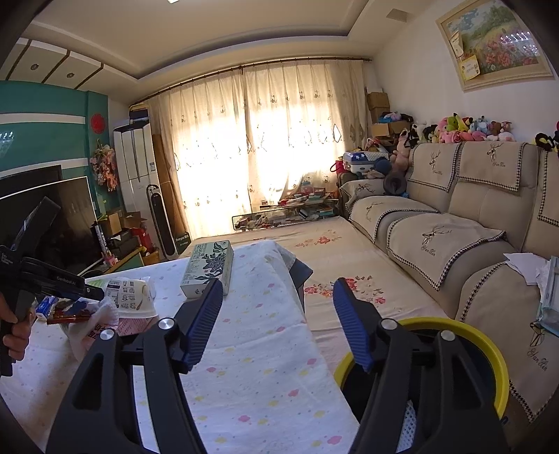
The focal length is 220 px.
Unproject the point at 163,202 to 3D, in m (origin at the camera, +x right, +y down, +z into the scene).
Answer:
(-1.411, -0.326, 2.393)

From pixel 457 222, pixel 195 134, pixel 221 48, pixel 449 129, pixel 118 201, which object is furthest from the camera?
pixel 195 134

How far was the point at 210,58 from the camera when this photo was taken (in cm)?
186.0

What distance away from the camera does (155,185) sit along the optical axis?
7.151 ft

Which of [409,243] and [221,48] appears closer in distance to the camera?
[409,243]

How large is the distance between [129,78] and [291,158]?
2397mm

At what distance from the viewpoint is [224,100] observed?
7.787ft

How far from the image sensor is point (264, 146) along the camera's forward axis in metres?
2.596

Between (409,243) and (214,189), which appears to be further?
(214,189)

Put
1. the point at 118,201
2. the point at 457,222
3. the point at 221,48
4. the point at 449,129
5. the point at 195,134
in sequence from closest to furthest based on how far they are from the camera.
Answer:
1. the point at 457,222
2. the point at 449,129
3. the point at 221,48
4. the point at 118,201
5. the point at 195,134

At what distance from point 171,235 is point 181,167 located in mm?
940

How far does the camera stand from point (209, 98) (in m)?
2.355

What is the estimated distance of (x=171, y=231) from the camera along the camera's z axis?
7.957ft

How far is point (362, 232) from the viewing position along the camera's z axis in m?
1.809

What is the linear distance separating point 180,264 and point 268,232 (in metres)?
1.940

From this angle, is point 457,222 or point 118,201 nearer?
point 457,222

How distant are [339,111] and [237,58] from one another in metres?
1.485

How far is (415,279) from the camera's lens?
38.22 inches

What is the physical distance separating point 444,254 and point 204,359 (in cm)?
97.1

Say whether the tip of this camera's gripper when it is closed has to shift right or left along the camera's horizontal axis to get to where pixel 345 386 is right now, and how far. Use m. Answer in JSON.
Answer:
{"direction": "right", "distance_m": 0.078}

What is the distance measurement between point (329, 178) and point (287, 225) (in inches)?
34.40

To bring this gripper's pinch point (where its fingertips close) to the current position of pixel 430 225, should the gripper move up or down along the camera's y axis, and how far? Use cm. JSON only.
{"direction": "up", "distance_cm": 5.6}

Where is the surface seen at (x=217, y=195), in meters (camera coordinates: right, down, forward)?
(-0.797, -0.440, 2.747)

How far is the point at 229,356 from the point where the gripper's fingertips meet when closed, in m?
0.134

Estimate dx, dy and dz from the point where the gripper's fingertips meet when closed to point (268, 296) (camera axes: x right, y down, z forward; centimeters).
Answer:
(-1.4, 5.8, 16.2)

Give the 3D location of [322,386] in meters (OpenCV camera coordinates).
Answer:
(0.040, 0.138, 0.148)

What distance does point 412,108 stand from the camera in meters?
1.766
